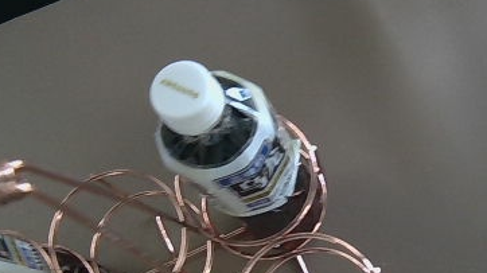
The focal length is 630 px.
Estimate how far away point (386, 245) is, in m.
0.47
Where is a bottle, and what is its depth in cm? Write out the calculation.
Position in the image: (222, 139)
Edges: (203, 189), (272, 108)
Apparent size = sqrt((272 - 203)^2 + (189 - 108)^2) = 106 px
True size: about 5.5 cm
Depth = focal length * true size / apparent size = 630 * 5.5 / 106 = 32.7 cm
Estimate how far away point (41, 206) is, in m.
0.51
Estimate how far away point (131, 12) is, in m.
0.53
